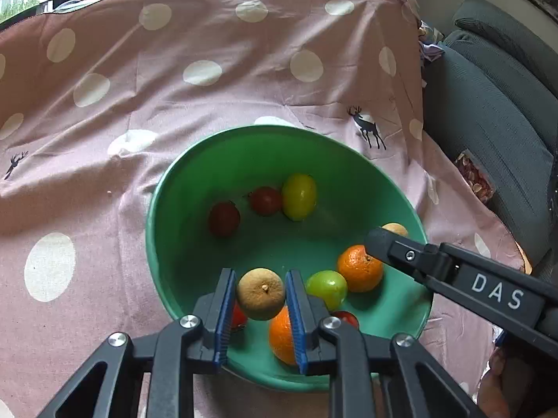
### Leaving out the nearer of the yellow-green fruit at column 299, row 196 and the brown fruit at column 261, row 292 to the camera, is the yellow-green fruit at column 299, row 196 the one left?
yes

### Someone sees this photo directly on a screen. Which half, left or right, should they look at to find the part of the pink cloth at column 66, row 203?
left

